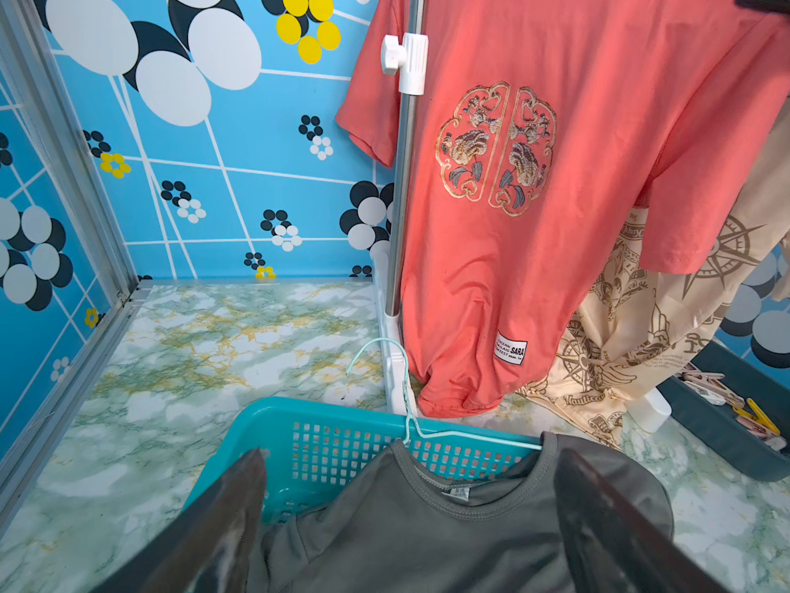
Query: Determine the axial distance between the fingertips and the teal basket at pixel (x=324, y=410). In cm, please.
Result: 18.4
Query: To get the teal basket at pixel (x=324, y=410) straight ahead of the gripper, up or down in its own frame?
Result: down
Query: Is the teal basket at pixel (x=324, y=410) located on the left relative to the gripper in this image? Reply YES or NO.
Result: YES
